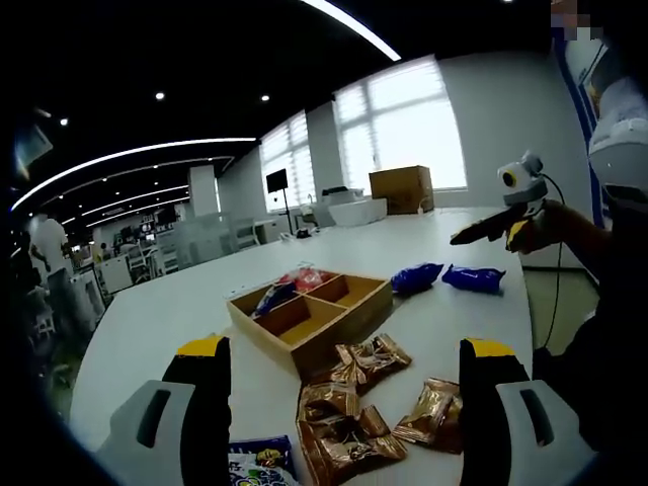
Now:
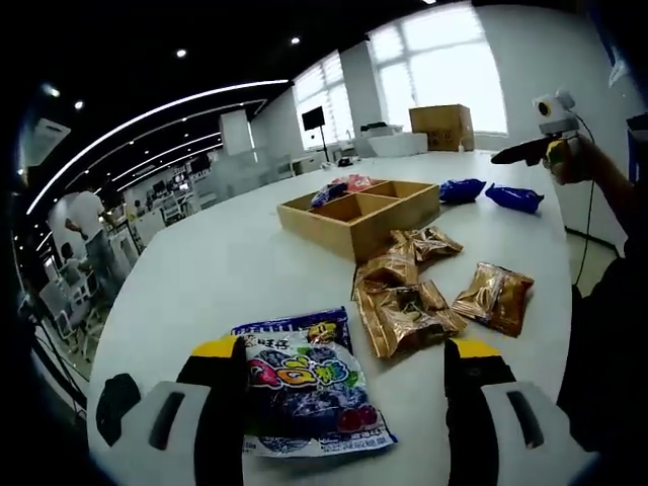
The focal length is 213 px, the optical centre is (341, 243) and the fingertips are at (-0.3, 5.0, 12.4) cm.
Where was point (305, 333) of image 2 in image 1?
[254, 456]
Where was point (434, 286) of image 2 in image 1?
[377, 410]
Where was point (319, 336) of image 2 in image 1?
[266, 461]
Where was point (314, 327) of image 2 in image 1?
[261, 452]
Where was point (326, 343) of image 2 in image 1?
[273, 467]
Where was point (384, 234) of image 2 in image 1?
[329, 349]
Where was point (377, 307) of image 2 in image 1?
[317, 438]
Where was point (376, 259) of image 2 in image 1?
[316, 387]
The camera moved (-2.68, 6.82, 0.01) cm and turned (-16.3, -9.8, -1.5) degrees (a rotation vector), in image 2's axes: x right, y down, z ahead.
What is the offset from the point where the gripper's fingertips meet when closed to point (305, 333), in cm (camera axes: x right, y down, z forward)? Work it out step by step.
Match in image 1: (254, 456)
Lens distortion: too large to triangulate
Depth ≈ 14.2 cm
Right of the camera ≈ -2.5 cm
Down from the camera ≈ 6.5 cm
From the fingertips = (right, down, depth) − fingertips = (-2.5, 6.5, 14.2) − (-0.3, 5.0, 12.4) = (-2.2, 1.5, 1.8) cm
If I closed now, would that point be between the fingertips? no
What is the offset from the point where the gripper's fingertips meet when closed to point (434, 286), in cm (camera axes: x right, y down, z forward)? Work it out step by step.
Match in image 1: (377, 410)
Lens distortion: too large to triangulate
Depth ≈ 17.1 cm
Right of the camera ≈ 8.2 cm
Down from the camera ≈ 3.7 cm
From the fingertips = (right, down, depth) − fingertips = (8.2, 3.7, 17.1) − (-0.3, 5.0, 12.4) = (8.5, -1.3, 4.7) cm
If I closed now, would that point be between the fingertips? no
